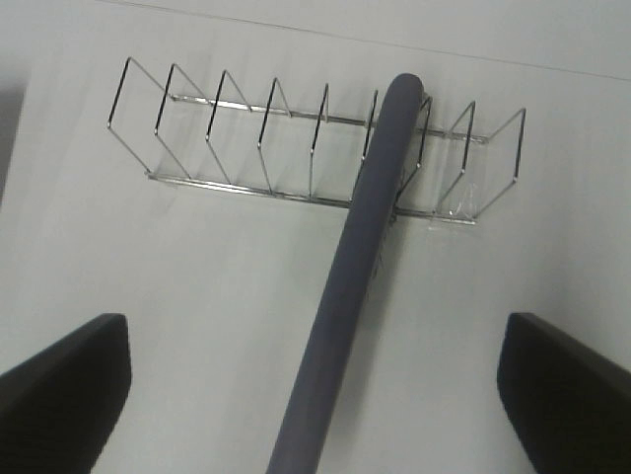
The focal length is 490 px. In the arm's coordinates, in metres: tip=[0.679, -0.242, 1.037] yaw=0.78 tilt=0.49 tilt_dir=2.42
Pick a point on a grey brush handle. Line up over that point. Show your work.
Grey brush handle: pixel (301, 438)
Going straight down, the gripper lands at: (319, 306)
Error right in the image ≈ -0.011 m
Error up in the image ≈ -0.075 m
Image right, in the arm's axes = (cos(yaw), sin(yaw)) = (cos(0.78), sin(0.78)) = (0.711, 0.703)
Image up, in the arm's axes = (-sin(yaw), cos(yaw)) = (-0.703, 0.711)
Move = error right × image right + error up × image up = -0.011 × (0.711, 0.703) + (-0.075) × (-0.703, 0.711) = (0.045, -0.061) m
Target = tip + move = (0.679, -0.242) + (0.045, -0.061) = (0.724, -0.303) m
Distance to move = √(0.045² + (-0.061)²) = 0.076 m
Already lined up (within 0.02 m)? 0.076 ≥ 0.02, so no
